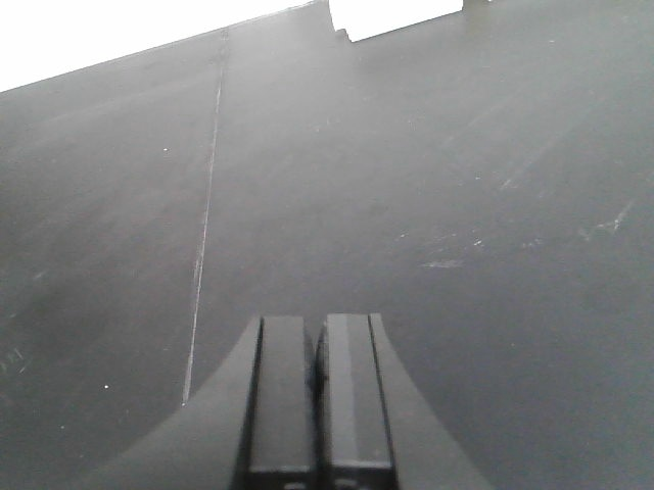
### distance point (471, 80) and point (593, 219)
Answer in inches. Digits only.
8.0

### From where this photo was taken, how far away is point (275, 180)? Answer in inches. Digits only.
15.8

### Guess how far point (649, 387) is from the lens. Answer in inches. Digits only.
8.1

